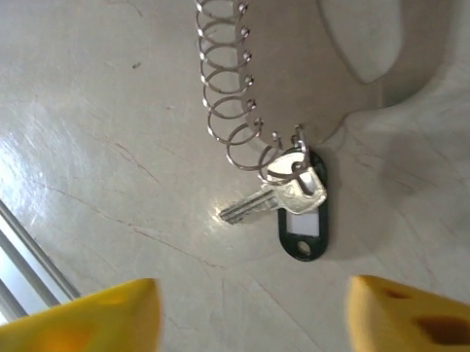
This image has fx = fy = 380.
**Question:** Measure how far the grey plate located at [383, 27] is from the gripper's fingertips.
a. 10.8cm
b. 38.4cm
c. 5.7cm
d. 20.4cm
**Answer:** a

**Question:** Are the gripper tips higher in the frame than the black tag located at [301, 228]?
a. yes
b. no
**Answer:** b

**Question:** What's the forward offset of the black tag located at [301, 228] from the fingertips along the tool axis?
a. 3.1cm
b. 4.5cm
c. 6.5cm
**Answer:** c

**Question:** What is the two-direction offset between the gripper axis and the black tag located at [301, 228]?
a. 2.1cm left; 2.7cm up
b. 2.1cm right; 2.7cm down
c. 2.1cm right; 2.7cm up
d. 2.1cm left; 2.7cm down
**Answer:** b

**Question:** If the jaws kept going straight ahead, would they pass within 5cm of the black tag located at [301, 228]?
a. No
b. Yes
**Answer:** b

